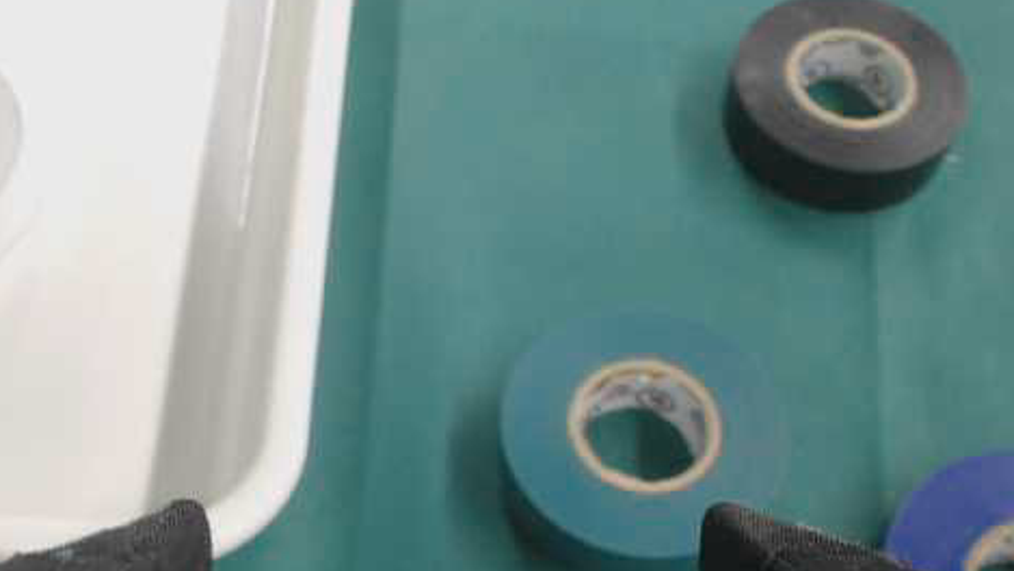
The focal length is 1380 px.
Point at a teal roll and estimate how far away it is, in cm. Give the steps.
Location: (615, 524)
Opposite edges: (502, 449), (785, 449)
Size in pixels = 785 − 502 = 283 px
Physical size ≈ 6.9 cm
Distance = focal length × physical size ÷ size in pixels = 1380 × 6.9 ÷ 283 = 33.6 cm
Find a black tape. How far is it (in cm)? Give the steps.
Location: (824, 161)
Opposite edges: (736, 62), (951, 142)
Size in pixels = √((951 − 736)² + (142 − 62)²) = 229 px
Physical size ≈ 6.3 cm
Distance = focal length × physical size ÷ size in pixels = 1380 × 6.3 ÷ 229 = 38.0 cm
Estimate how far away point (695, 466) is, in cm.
33.0
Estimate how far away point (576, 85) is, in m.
0.405
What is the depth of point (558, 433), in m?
0.332
